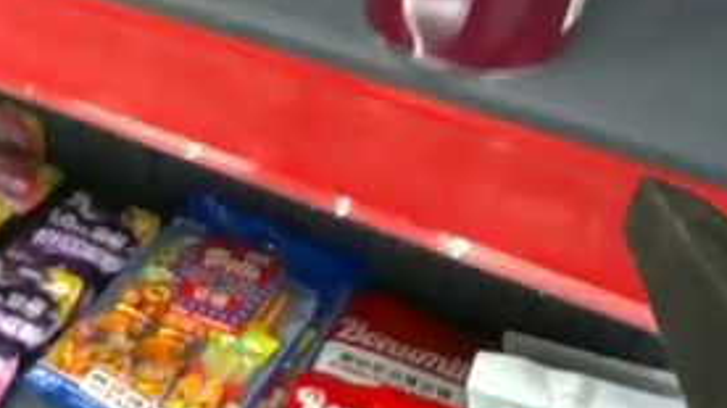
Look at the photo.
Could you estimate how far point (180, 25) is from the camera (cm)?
About 27.0 centimeters.
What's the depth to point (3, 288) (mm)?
About 701 millimeters.
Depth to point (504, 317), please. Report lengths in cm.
About 73.8 centimeters.
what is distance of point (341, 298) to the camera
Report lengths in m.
About 0.734 meters.
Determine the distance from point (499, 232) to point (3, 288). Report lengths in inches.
About 22.4 inches.
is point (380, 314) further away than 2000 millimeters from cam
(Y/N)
N.
